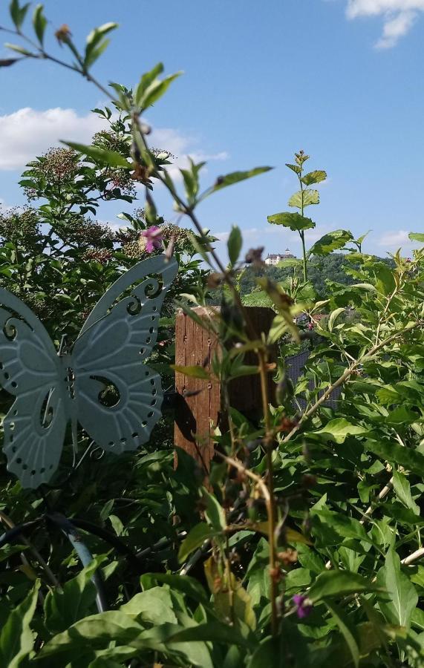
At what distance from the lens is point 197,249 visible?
0.78 m

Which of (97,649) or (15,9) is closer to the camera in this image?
(15,9)

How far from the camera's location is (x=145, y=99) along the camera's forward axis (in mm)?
792

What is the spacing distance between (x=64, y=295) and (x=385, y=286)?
71.2 inches

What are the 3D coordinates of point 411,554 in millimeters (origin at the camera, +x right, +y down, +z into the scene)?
(517, 574, 1754)

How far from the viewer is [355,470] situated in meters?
2.02

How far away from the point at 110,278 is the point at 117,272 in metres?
0.12

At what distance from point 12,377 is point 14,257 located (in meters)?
1.84

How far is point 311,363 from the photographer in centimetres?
277

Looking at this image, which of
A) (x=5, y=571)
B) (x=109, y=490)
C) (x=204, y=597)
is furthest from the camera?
(x=109, y=490)

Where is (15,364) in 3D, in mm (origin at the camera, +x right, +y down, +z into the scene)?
(-575, 90, 1980)

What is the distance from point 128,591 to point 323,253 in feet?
8.67

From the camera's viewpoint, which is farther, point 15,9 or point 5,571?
point 5,571

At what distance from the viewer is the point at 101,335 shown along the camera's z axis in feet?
7.22

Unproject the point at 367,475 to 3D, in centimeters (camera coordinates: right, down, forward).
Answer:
(48, 44, 208)

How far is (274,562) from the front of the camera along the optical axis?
0.74m

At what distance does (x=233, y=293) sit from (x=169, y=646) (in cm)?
51

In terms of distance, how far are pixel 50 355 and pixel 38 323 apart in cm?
10

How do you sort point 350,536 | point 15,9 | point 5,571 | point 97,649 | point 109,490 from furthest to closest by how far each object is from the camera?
point 109,490 > point 5,571 > point 350,536 > point 97,649 > point 15,9

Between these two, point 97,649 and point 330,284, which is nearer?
point 97,649

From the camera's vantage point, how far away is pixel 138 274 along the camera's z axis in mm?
2205

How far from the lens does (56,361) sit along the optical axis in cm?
210

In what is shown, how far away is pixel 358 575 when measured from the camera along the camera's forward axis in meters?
0.93
